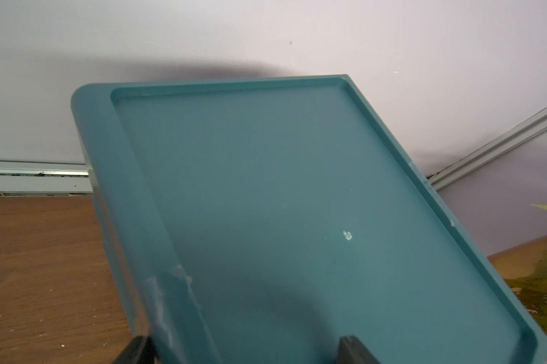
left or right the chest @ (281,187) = right
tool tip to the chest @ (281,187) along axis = 5.4 cm
